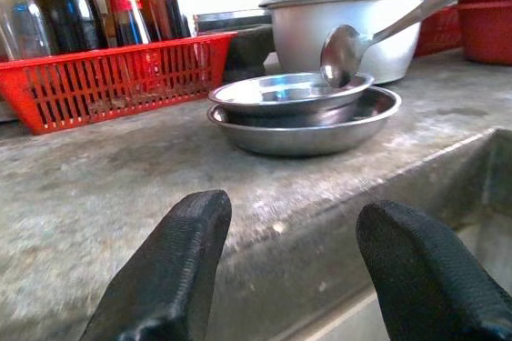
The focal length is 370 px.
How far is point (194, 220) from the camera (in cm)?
7.9
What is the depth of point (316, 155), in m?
0.273
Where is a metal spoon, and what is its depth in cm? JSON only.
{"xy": [346, 46], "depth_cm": 34.4}
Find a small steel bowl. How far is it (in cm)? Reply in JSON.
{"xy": [277, 90], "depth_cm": 37.1}
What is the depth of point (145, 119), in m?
0.446
